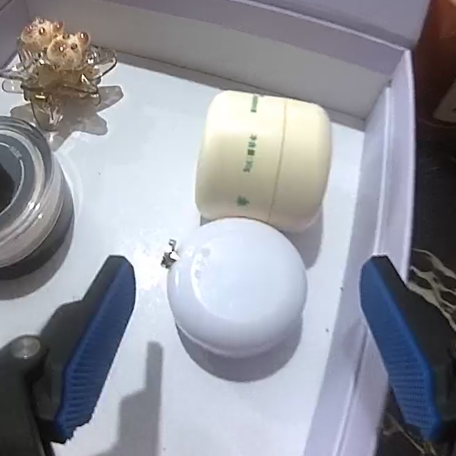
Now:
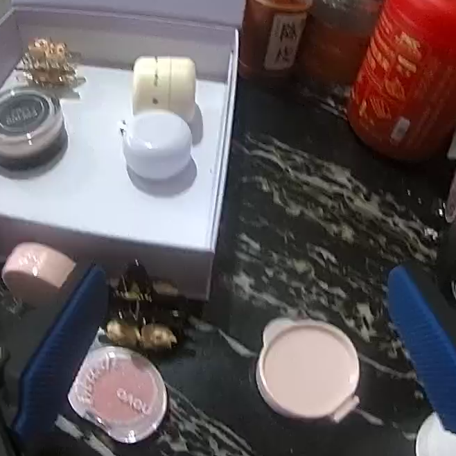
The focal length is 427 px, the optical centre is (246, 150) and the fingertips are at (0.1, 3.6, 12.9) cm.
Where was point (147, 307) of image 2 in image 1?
out of view
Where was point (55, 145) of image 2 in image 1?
[44, 247]
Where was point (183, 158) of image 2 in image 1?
[285, 332]
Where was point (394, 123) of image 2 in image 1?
out of view
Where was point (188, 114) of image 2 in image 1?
[304, 225]
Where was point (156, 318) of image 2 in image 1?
out of view
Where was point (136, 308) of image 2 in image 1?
out of view
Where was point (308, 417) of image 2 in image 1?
out of view
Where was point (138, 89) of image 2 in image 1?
[211, 163]
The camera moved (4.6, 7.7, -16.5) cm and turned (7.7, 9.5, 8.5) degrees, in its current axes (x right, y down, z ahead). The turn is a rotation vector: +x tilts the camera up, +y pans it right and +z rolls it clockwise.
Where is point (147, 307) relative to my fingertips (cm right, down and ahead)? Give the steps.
In image 1: out of view, so can't triangulate
Depth by eye ≈ 21.0 cm
Right of the camera ≈ -5.2 cm
Down from the camera ≈ 8.3 cm
From the fingertips = (right, down, depth) - fingertips = (-5.2, 8.3, 21.0) - (0.1, 3.6, 12.9) = (-5.3, 4.7, 8.1) cm
Would closing now pinch that exact spot? no
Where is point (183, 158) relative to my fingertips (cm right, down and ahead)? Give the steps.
In image 1: (285, 332)
Lens distortion: large, but it mostly cancels out here
Corrected for the turn = (285, 332) rotated by (-7.7, -9.5, -8.5) degrees = (247, 400)
Parallax in y = 400 - 158 = 242 px
Pixels from centre = 400 - 150 = 250 px
Depth = (focal length · move down - pixels from centre · move ahead) / parallax = (427 · 7.7 - 250 · (-16.5)) / 242 = (3287.9 - (-4125)) / 242 = 7412.9 / 242 = 30.6 cm
Right of the camera = (x - centre x) · depth / focal length = (183 - 246) · 30.6 / 427 = -4.5 cm
Down from the camera = (y - centre y) · depth / focal length = (158 - 150) · 30.6 / 427 = 0.6 cm
From the fingertips = (right, down, depth) - fingertips = (-4.5, 0.6, 30.6) - (0.1, 3.6, 12.9) = (-4.6, -3.0, 17.7) cm
Would closing now pinch that exact spot? no
